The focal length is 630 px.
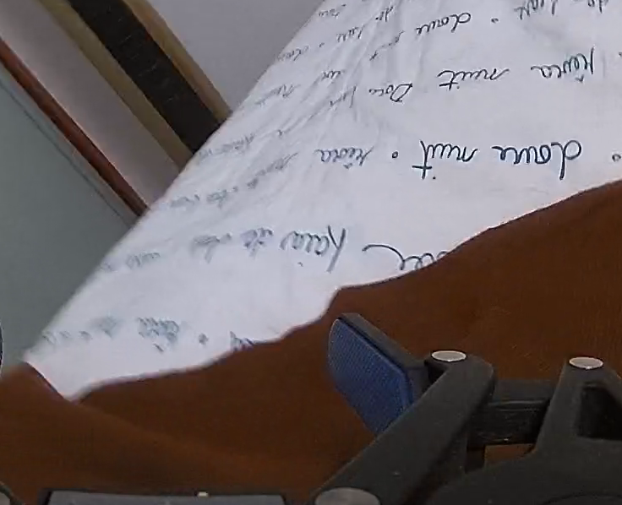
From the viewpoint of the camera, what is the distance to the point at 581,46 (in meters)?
0.339

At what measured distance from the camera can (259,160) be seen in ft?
1.564

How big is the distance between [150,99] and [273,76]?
43.2cm

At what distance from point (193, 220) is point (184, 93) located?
55.8 centimetres

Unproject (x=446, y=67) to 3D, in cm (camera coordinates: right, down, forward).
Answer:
(9.2, -11.6, 39.3)

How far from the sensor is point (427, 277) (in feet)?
0.966

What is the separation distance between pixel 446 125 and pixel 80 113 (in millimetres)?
1032

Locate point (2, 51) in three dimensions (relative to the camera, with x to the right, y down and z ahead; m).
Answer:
(-0.596, -0.394, 1.088)

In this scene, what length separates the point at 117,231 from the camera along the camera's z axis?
1263mm

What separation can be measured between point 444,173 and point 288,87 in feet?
0.847

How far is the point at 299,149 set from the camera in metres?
0.425

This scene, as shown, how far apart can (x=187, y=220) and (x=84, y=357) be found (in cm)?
14.0

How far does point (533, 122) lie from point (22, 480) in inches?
13.82

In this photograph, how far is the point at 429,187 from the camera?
33.4 cm

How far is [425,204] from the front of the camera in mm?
328

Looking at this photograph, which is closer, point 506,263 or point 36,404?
point 506,263

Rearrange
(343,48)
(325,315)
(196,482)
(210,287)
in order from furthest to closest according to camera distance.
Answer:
(343,48)
(210,287)
(325,315)
(196,482)

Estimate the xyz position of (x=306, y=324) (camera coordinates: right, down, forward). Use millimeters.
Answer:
(-2, 36, 314)

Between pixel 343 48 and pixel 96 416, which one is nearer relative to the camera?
pixel 96 416

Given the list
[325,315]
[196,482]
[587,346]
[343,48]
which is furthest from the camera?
[343,48]

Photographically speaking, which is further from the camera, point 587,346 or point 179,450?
point 179,450

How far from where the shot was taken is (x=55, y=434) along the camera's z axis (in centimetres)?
32.1

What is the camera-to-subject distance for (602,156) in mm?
285
